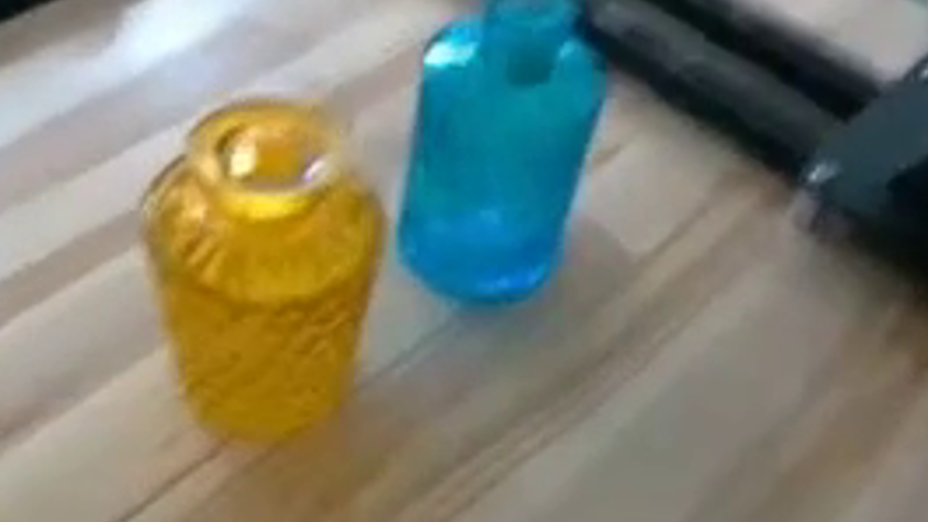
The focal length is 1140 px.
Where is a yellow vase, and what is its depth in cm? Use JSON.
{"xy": [264, 215], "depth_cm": 31.6}
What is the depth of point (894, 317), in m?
0.452
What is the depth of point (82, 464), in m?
0.366
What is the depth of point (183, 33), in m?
0.504
